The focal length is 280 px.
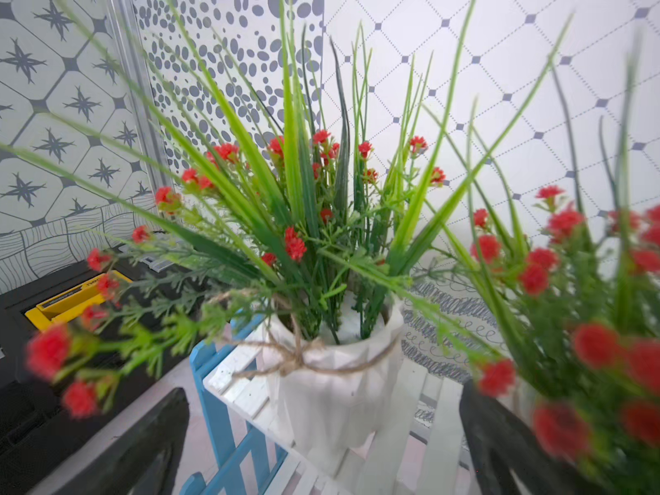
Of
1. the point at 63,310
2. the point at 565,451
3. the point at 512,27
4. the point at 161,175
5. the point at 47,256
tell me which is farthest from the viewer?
the point at 161,175

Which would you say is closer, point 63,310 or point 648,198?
point 648,198

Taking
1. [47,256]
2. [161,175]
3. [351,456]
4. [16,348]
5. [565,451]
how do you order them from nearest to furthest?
[565,451]
[351,456]
[16,348]
[47,256]
[161,175]

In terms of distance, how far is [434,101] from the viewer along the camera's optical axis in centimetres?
30.0

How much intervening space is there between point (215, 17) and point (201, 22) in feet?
0.104

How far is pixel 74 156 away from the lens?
45.6 centimetres

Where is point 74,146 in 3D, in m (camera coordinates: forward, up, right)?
(0.453, 0.160, -0.436)

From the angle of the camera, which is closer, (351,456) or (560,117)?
(351,456)

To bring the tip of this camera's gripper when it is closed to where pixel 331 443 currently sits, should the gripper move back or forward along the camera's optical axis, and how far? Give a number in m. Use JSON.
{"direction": "forward", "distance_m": 0.065}

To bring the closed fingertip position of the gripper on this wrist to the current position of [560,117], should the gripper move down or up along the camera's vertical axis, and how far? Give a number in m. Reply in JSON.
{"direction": "up", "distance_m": 0.159}

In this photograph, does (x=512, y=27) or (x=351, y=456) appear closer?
(x=351, y=456)

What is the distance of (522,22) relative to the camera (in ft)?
0.798

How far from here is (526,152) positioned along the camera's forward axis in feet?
0.912

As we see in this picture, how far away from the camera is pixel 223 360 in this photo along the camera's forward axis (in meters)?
0.222

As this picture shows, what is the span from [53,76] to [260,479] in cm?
62.5

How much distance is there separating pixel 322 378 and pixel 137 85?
60.8 cm

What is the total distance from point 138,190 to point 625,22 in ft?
2.354

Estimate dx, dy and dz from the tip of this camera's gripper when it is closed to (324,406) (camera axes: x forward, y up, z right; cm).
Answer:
(5.0, -2.8, 0.0)

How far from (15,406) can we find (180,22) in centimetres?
53.3

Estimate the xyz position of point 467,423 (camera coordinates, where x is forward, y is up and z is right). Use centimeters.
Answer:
(9.2, -5.3, 4.4)

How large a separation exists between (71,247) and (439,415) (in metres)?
0.626

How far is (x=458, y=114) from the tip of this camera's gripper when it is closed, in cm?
30.0

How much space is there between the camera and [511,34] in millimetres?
250

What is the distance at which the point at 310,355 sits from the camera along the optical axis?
137 millimetres

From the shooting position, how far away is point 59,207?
456 millimetres

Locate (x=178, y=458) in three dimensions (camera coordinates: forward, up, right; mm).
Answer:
(88, -63, -49)

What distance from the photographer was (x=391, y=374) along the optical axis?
160 mm
